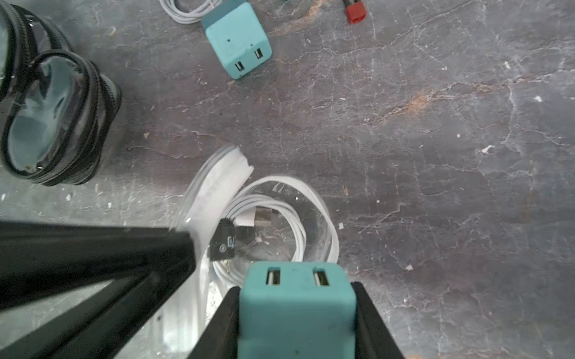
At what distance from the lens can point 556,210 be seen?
0.147m

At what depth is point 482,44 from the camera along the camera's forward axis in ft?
0.542

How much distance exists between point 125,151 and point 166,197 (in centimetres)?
6.1

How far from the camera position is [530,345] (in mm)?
143

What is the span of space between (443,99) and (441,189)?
6.3 cm

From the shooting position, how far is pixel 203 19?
0.584ft

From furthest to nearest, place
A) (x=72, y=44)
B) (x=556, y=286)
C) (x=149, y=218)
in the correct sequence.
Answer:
(x=72, y=44) > (x=149, y=218) > (x=556, y=286)

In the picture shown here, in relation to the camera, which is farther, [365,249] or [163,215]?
[163,215]

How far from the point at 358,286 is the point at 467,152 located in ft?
0.440

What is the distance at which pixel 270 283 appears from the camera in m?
0.085

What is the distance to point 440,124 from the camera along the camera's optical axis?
16.5 cm

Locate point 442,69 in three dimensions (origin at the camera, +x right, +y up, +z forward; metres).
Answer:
(0.117, 0.078, 0.168)

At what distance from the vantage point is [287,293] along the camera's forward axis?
7.8 cm

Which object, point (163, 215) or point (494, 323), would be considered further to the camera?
point (163, 215)

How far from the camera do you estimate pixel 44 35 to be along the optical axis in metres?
0.212

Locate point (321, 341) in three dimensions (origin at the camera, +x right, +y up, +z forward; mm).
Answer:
(11, -51, 76)

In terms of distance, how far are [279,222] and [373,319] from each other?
108 mm

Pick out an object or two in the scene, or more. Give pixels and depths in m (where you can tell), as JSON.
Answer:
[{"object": "teal USB plug adapter", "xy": [296, 323], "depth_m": 0.076}, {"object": "loose cable coil", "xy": [188, 1]}]
